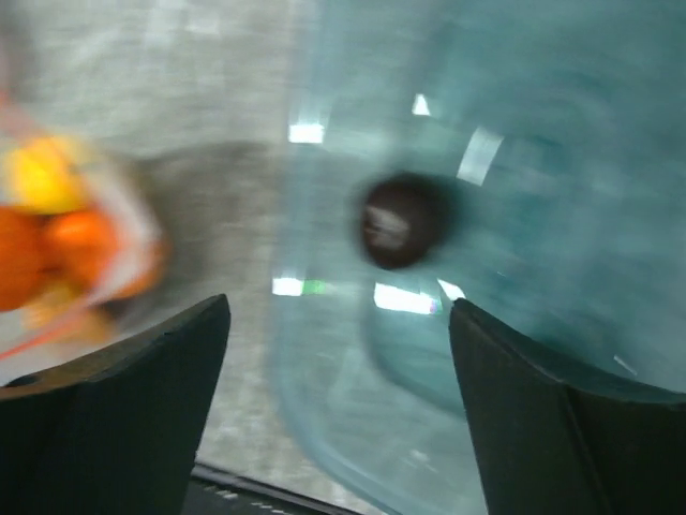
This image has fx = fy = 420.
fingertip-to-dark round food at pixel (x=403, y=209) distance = 10.9 centimeters
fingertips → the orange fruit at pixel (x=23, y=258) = 27.3 centimeters
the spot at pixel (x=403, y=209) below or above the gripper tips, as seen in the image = above
